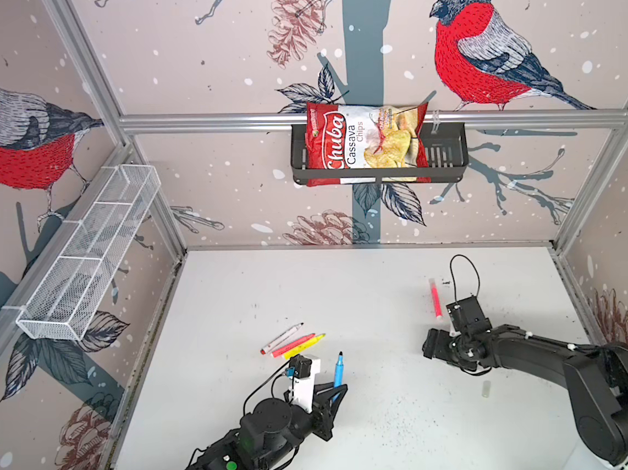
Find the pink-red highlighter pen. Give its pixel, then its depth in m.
(435, 293), 1.126 m
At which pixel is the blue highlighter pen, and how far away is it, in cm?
(339, 379), 74.7 cm
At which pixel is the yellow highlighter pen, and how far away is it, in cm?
(305, 346), 100.0 cm
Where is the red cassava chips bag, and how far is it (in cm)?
(340, 135), 88.6 cm
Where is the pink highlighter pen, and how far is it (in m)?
(276, 354), 0.996 m
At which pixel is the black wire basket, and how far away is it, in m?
(448, 145), 0.963 m
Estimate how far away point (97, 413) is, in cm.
88.8
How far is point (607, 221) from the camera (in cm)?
105.7
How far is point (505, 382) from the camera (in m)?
0.94
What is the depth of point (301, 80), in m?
0.91
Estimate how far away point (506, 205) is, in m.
1.17
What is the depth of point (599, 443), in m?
0.49
